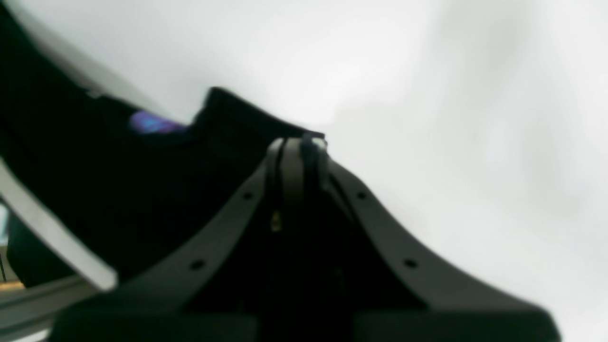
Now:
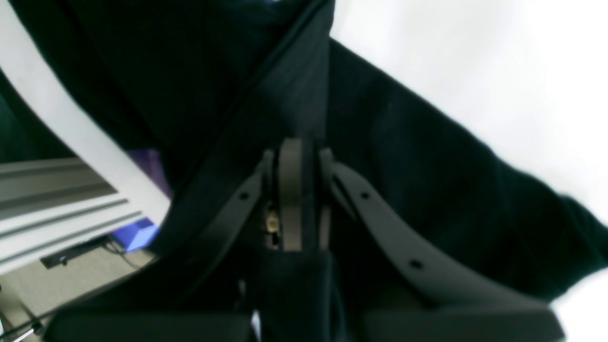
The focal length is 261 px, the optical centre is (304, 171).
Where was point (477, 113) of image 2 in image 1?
[376, 167]
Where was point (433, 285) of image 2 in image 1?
on the gripper
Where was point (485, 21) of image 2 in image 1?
[358, 90]
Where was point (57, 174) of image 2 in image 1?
[58, 295]
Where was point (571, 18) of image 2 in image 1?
[429, 67]
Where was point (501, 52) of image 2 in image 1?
[380, 111]
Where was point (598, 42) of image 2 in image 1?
[461, 80]
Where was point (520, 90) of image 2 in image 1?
[407, 138]
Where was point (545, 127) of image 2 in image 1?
[442, 164]
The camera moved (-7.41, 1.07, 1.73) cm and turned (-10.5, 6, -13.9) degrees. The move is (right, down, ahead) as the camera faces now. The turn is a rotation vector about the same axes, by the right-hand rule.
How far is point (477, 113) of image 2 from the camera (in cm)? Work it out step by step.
In image 1: (376, 167)
Lens distortion: small
Corrected for the turn = (376, 167) rotated by (10.5, -6, 13.9) degrees = (353, 134)
Shift in x = 353 - 477 = -124 px
Pixels from centre = 353 - 304 = 49 px
Depth = (focal length * move right - pixels from centre * move ahead) / shift = (261 * (-7.41) - 49 * 1.73) / (-124) = (-1934.01 - 84.77) / (-124) = -2018.78 / (-124) = 16.3 cm
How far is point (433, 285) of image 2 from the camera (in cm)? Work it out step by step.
In image 1: it moves with the camera, so can't triangulate
Depth by eye: about 5.0 cm
